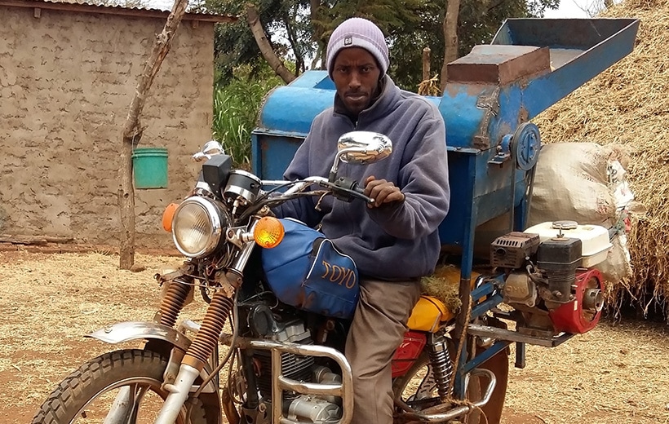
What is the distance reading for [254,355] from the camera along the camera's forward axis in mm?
2729

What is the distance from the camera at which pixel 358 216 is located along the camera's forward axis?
2.91m

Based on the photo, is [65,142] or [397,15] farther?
[397,15]

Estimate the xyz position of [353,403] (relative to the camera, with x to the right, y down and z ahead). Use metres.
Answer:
(0.06, 0.62, 2.62)

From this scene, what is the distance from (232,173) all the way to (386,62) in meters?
0.78

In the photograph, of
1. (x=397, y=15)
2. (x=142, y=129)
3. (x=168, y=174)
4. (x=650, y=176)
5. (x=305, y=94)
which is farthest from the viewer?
(x=397, y=15)

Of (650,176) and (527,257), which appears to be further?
(650,176)

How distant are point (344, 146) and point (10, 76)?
7238 millimetres

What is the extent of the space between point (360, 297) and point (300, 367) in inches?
12.7

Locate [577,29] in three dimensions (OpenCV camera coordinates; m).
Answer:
(1.22, -0.92, 4.06)

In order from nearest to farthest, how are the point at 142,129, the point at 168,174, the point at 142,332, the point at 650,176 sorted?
the point at 142,332, the point at 650,176, the point at 142,129, the point at 168,174

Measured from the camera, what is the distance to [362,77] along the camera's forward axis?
2.90 meters

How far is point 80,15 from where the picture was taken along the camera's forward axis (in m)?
8.76

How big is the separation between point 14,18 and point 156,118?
181 cm

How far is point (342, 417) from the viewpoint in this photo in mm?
2609

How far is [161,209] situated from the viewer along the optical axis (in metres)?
9.39

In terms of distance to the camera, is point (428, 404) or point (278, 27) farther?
point (278, 27)

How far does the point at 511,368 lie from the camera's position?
211 inches

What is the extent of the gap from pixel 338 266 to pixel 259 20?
12.4m

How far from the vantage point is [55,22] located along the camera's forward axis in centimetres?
869

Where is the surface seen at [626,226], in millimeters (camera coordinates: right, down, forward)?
(1308, 64, 3607)

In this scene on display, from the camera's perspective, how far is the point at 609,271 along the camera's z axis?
340 centimetres

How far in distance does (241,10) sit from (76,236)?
788 cm
